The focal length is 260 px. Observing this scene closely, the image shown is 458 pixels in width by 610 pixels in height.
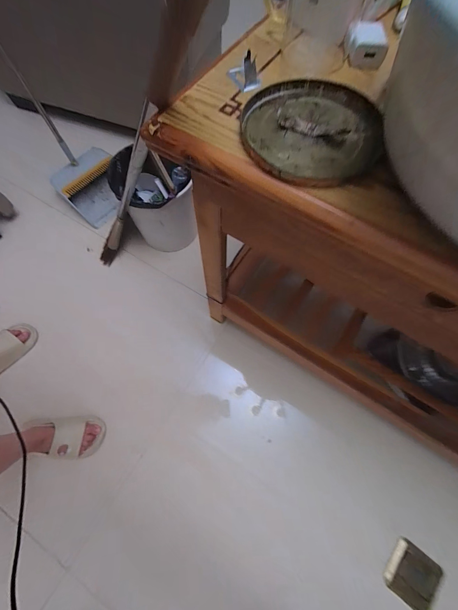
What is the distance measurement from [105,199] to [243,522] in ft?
4.15

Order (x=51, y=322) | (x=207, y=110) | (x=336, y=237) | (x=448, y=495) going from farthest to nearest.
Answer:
(x=51, y=322), (x=448, y=495), (x=207, y=110), (x=336, y=237)

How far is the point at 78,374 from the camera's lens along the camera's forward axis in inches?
36.62

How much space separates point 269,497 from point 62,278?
1.06 meters

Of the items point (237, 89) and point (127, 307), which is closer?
point (237, 89)

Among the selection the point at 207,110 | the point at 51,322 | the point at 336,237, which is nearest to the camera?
the point at 336,237

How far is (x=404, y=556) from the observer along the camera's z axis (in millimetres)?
669

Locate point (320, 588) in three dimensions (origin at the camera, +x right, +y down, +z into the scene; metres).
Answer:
(0.239, 0.742, 0.675)

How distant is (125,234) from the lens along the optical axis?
968 mm

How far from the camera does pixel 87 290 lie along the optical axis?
975 mm

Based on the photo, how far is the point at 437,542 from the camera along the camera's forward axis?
0.70 metres

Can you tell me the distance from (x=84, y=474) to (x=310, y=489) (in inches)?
28.21

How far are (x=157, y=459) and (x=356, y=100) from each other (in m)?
1.02

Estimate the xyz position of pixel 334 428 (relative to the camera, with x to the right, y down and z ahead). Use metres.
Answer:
(0.381, 0.449, 0.933)

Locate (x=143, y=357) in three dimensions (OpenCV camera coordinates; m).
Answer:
(-0.334, 0.203, 1.001)

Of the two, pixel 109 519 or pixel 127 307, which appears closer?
pixel 109 519

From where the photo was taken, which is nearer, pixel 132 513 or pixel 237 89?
pixel 237 89

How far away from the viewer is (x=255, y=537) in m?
0.76

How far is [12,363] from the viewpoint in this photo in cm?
82.1

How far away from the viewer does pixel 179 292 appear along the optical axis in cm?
99.2

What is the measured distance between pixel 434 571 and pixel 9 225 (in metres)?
1.75

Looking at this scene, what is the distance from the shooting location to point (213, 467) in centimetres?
88.6

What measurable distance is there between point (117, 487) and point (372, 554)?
2.493 feet
